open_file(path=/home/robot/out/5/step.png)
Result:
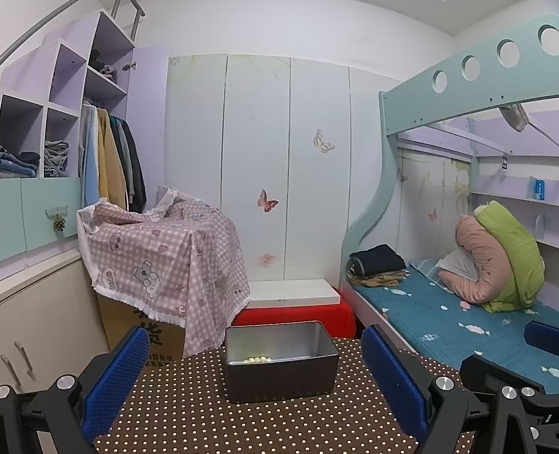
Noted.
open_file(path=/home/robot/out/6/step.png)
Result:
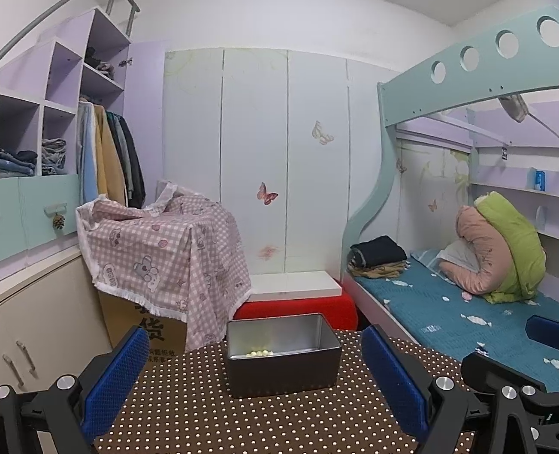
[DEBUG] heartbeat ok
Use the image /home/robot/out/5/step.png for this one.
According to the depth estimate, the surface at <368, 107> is 1.62 m from the camera.
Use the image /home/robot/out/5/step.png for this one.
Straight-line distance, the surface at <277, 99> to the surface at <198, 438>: 1.69 m.
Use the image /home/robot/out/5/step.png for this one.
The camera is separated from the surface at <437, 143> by 1.66 m.
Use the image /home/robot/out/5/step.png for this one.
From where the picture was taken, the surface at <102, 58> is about 1.21 m away.
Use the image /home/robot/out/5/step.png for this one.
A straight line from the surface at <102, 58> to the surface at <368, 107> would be 1.82 m long.
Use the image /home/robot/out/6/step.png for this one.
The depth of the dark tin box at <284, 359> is 0.28 m.
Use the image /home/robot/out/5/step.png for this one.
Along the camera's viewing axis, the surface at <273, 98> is 1.54 m out.
